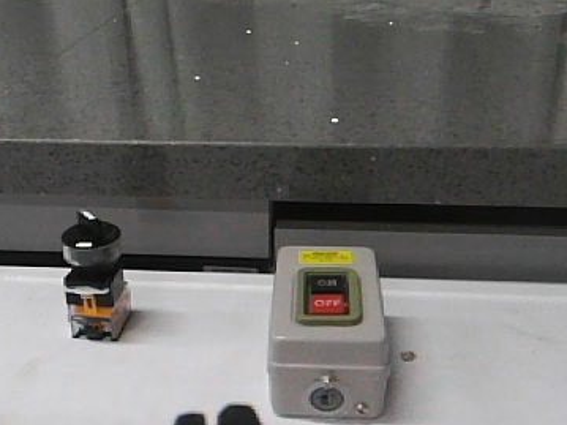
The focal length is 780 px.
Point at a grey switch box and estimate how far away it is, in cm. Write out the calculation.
Position in the image: (327, 330)
Endpoints: (269, 333), (387, 333)
Size in pixels = 387 - 269 = 118 px
True size ~ 5.7 cm
Depth = focal length * true size / size in pixels = 780 * 5.7 / 118 = 37.7 cm
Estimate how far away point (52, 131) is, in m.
0.527
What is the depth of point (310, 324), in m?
0.385
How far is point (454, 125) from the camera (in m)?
0.507
